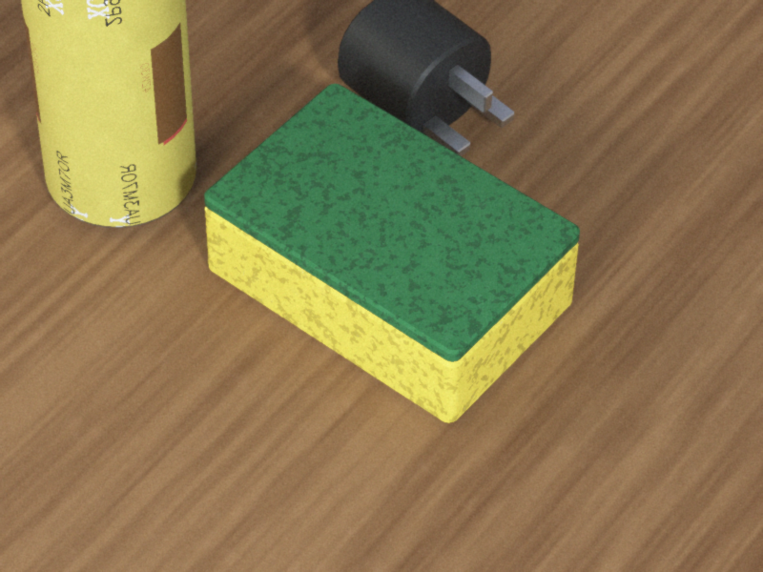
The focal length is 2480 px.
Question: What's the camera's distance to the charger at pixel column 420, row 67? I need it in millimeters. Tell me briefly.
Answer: Somewhere near 863 millimeters.

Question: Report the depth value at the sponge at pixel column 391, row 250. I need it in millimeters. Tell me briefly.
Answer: About 806 millimeters.

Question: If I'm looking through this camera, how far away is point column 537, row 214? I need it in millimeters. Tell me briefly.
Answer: 817 millimeters, roughly.

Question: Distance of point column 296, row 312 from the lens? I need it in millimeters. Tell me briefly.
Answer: 828 millimeters from the camera.

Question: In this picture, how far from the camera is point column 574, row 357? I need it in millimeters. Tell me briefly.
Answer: 829 millimeters.

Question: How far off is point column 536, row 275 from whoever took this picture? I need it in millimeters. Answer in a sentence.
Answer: The depth is 801 millimeters.

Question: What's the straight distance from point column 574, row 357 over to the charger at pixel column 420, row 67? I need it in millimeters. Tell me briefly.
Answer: Roughly 118 millimeters in a straight line.

